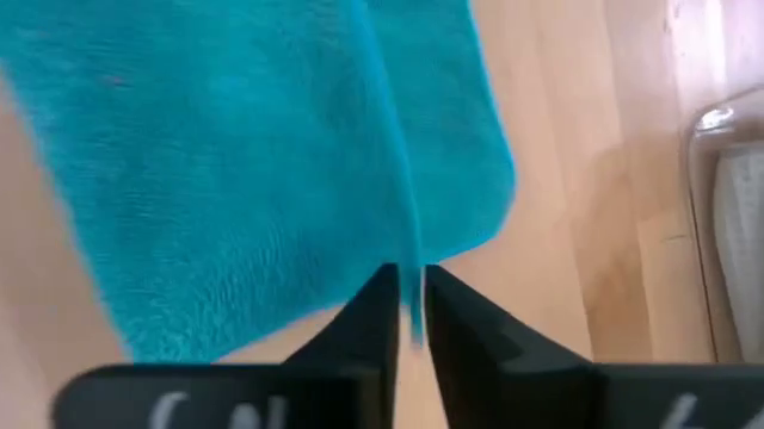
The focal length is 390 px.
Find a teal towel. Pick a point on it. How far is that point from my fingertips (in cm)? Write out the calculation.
Where the fingertips would meet: pixel (421, 281), depth ~ 10.9 cm
Teal towel: pixel (266, 131), depth ~ 14.7 cm
Forward = object depth - fingertip depth = 14.7 - 10.9 = 3.8 cm
Right of the fingertips ~ -5.5 cm
Down from the fingertips ~ -5.0 cm
Distance = sqrt(forward**2 + right**2 + down**2) = sqrt(3.8**2 + (-5.5)**2 + (-5.0)**2) = 8.3 cm
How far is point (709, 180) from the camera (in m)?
0.245
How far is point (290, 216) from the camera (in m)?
0.153
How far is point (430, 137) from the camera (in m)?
0.170
